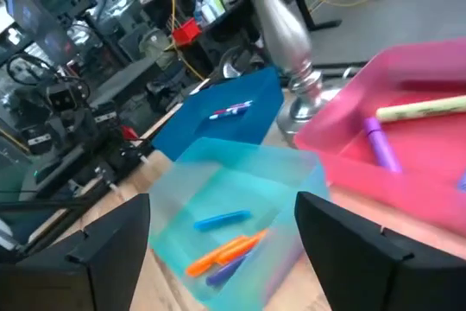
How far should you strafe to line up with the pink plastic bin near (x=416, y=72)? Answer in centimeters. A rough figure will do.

About 26 centimeters right, I think.

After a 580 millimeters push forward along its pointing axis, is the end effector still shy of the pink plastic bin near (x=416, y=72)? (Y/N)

N

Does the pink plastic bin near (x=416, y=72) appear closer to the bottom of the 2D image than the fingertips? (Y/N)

N.

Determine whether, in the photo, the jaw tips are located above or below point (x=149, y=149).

In the photo, the jaw tips are below point (x=149, y=149).

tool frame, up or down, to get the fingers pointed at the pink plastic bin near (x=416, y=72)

It's up.

